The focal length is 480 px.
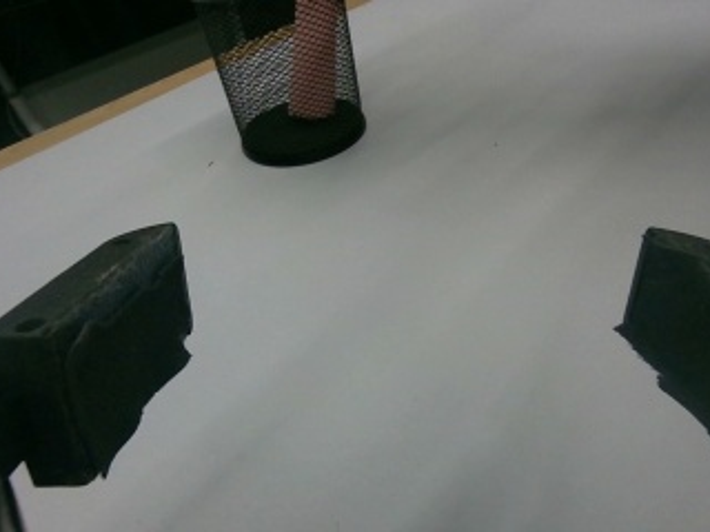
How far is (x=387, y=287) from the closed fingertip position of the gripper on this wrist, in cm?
9.7

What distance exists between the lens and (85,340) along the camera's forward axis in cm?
6.9

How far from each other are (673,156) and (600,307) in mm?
122

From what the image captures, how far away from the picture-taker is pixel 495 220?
23.0cm

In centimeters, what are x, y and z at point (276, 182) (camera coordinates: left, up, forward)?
(4.6, 4.9, 28.5)

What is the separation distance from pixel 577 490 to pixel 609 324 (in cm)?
6.6

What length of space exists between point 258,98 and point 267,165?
4.0cm

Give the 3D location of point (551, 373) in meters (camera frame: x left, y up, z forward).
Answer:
(-0.068, -0.037, 0.164)

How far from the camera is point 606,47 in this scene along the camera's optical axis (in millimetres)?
359

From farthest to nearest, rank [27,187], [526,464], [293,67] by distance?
[27,187], [293,67], [526,464]

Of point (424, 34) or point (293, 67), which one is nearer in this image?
point (293, 67)

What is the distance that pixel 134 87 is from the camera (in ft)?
5.318

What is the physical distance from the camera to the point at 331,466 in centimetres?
15.3

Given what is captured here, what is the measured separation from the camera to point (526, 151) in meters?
0.269

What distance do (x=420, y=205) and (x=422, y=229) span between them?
0.068 feet

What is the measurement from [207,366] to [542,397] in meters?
0.125

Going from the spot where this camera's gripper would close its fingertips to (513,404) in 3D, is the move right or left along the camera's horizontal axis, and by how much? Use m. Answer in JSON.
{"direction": "right", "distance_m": 0.039}

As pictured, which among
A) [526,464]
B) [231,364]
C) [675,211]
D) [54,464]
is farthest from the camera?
[675,211]

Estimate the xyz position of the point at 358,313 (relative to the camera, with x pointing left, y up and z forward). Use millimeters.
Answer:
(-2, -20, 199)

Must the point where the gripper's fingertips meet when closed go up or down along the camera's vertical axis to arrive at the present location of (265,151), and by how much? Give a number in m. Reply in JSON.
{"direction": "up", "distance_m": 0.072}

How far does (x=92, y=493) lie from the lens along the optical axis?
15.9 cm

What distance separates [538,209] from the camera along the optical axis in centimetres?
23.0

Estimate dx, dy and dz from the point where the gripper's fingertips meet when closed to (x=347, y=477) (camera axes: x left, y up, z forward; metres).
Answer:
(0.016, -0.064, 0.038)

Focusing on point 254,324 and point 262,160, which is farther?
point 262,160

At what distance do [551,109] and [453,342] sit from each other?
0.197 meters

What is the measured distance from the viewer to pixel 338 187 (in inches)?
10.66
